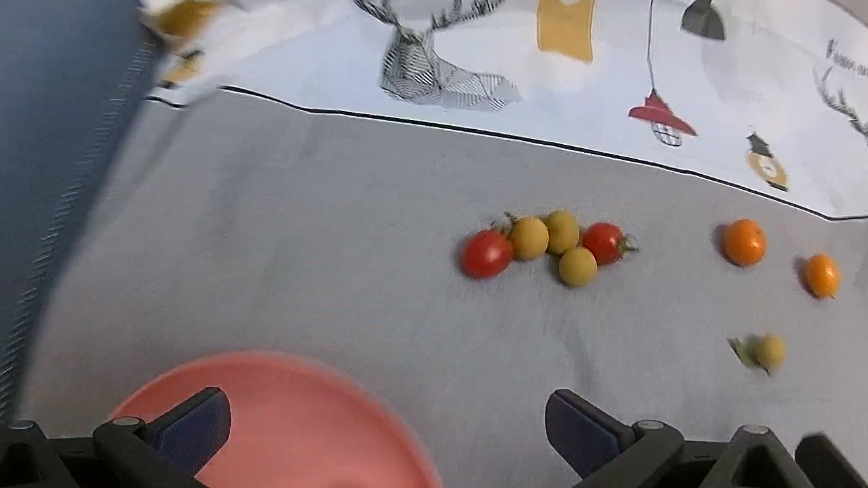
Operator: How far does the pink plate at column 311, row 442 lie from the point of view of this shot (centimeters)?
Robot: It's 24.4cm away.
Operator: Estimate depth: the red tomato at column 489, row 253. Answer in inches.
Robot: It's roughly 12.0in from the lens.
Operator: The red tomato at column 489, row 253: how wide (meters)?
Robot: Looks like 0.035m.
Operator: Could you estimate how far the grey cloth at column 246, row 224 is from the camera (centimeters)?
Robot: 31.9cm.
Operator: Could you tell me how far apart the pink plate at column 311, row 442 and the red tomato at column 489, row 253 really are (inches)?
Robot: roughly 6.2in
